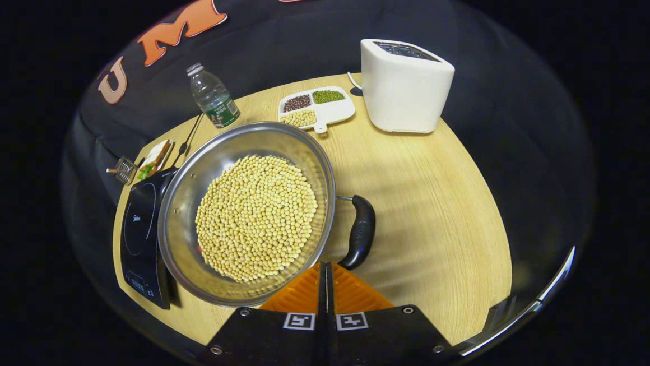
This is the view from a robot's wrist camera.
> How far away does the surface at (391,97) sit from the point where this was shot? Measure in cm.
21.4 centimeters
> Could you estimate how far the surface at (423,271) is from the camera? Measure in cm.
16.3 centimeters
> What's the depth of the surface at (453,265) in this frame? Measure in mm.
156 millimeters
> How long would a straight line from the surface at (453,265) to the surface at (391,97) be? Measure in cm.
26.8 centimeters
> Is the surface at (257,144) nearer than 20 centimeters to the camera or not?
no
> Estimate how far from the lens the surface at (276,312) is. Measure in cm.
6.1 centimeters
